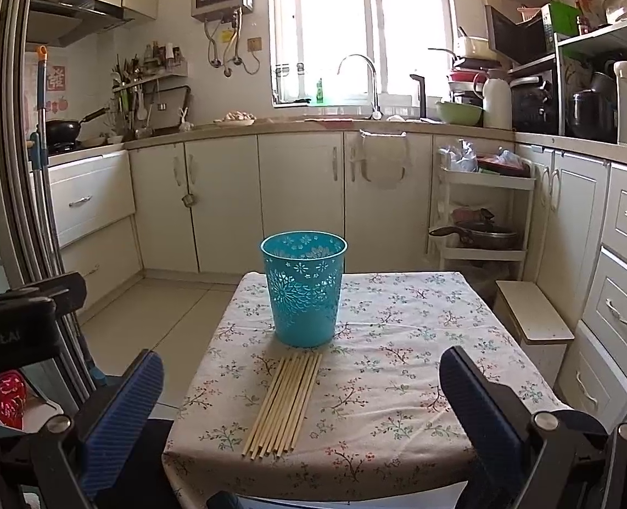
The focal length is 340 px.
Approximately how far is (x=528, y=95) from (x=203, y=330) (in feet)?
6.017

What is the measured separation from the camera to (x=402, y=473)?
0.304m

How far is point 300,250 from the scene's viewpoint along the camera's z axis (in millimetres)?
583

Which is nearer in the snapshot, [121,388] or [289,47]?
[121,388]

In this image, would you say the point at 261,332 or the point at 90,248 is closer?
the point at 261,332

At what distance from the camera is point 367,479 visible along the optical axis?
0.307 meters

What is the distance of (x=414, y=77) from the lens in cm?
150.6

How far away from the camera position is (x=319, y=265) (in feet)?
1.529

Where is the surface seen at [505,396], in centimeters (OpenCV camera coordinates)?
(5.7, 4.1, 8.1)

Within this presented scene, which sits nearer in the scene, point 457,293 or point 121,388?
point 121,388

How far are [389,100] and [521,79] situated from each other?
77.4cm

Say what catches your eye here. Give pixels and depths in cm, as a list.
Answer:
- teal bin (303, 288): 47.8 cm
- table (410, 384): 42.8 cm

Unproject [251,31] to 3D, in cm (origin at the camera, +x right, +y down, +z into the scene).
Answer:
(-35.5, -131.9, 165.7)

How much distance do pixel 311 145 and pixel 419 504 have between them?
1.300 meters

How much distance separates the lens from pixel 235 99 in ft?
5.987

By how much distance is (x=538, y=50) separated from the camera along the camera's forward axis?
44.92 inches

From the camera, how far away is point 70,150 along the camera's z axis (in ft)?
4.225

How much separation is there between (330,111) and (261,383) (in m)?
1.688
